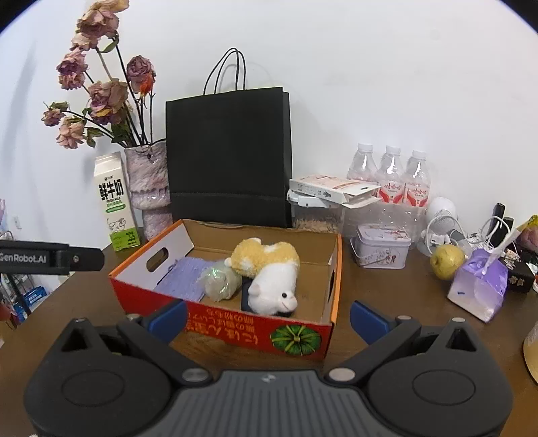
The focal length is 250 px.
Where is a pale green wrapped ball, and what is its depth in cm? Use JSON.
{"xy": [220, 281], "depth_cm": 35.4}
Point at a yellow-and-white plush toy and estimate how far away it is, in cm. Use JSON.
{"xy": [269, 272], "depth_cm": 32.3}
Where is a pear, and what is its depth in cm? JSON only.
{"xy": [447, 262], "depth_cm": 37.1}
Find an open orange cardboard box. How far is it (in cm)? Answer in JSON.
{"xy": [235, 328], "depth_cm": 28.1}
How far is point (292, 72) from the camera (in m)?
0.44
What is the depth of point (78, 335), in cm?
6.5
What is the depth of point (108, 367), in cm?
5.0
